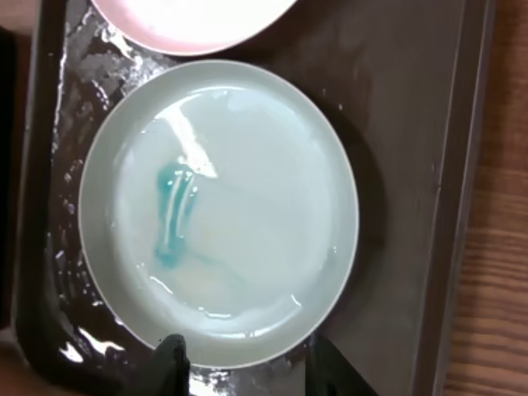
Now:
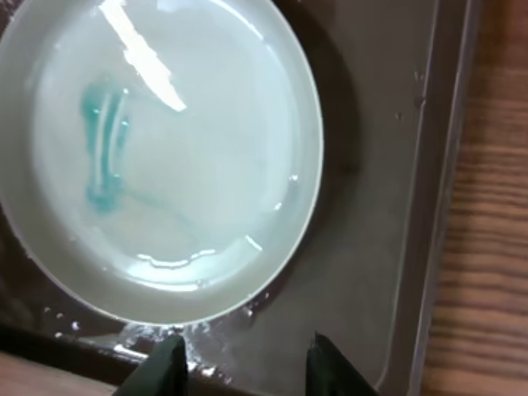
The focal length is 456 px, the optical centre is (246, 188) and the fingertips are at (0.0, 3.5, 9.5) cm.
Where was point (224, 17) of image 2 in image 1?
[279, 118]
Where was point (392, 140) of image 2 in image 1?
[413, 221]
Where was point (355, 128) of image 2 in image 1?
[383, 210]
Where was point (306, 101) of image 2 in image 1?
[344, 185]
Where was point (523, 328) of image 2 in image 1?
[526, 384]
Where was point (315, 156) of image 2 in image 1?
[351, 231]
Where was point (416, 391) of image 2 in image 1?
out of view
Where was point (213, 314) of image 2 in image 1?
[256, 360]
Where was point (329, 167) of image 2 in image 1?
[362, 241]
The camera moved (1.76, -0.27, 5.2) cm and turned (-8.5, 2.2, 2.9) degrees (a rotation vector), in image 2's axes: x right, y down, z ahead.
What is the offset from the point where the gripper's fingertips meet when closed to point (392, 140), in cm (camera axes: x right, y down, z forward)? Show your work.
In image 1: (413, 221)
Lens distortion: small
Corrected for the turn = (413, 221) rotated by (8.5, -2.2, -2.9) degrees = (393, 145)
Parallax in y = 145 - 140 = 5 px, too small to triangulate
Depth ≈ 20.2 cm
Right of the camera = (x - centre x) * depth / focal length = (392 - 246) * 20.2 / 456 = 6.5 cm
Down from the camera = (y - centre y) * depth / focal length = (140 - 188) * 20.2 / 456 = -2.1 cm
From the fingertips = (right, down, depth) - fingertips = (6.5, -2.1, 20.2) - (0.0, 3.5, 9.5) = (6.5, -5.6, 10.7) cm
Would closing now pinch that exact spot? no
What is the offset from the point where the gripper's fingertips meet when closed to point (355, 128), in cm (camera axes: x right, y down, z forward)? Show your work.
In image 1: (383, 210)
Lens distortion: small
Corrected for the turn = (383, 210) rotated by (8.5, -2.2, -2.9) degrees = (364, 136)
Parallax in x = 364 - 355 = 9 px, too small to triangulate
Depth ≈ 20.7 cm
Right of the camera = (x - centre x) * depth / focal length = (355 - 246) * 20.7 / 456 = 4.9 cm
Down from the camera = (y - centre y) * depth / focal length = (128 - 188) * 20.7 / 456 = -2.7 cm
From the fingertips = (right, down, depth) - fingertips = (4.9, -2.7, 20.7) - (0.0, 3.5, 9.5) = (4.9, -6.2, 11.2) cm
Would closing now pinch that exact spot? no
